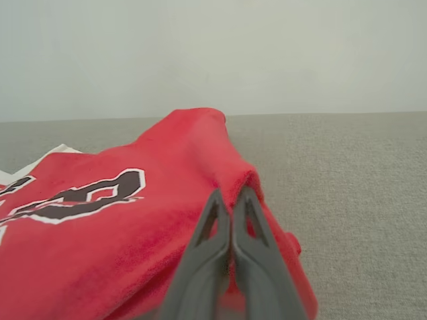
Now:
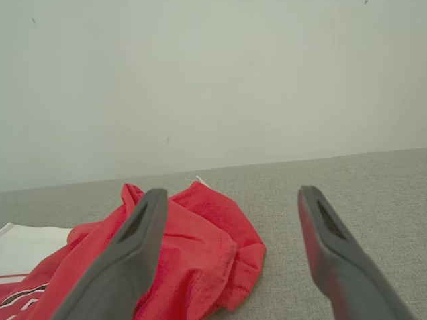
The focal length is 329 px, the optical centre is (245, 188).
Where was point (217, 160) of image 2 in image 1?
[259, 106]
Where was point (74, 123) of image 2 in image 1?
[110, 53]
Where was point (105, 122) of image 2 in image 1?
[143, 54]
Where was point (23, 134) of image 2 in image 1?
[58, 62]
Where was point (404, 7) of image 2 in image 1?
out of view
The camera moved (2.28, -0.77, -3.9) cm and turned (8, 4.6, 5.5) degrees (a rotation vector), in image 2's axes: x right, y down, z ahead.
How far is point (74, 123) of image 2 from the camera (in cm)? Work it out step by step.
Match in image 1: (110, 53)
Lens distortion: small
Without the rotation = (110, 53) rotated by (-8, -4.6, -5.5) degrees = (75, 115)
Disparity in y = 115 − 123 = -8 px, too small to triangulate
Estimated depth ≈ 63.3 cm
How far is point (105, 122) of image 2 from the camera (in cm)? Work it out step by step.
Match in image 1: (143, 54)
Lens distortion: small
Without the rotation = (143, 54) rotated by (-8, -4.6, -5.5) degrees = (108, 113)
Disparity in y = 113 − 122 = -9 px, too small to triangulate
Estimated depth ≈ 63.2 cm
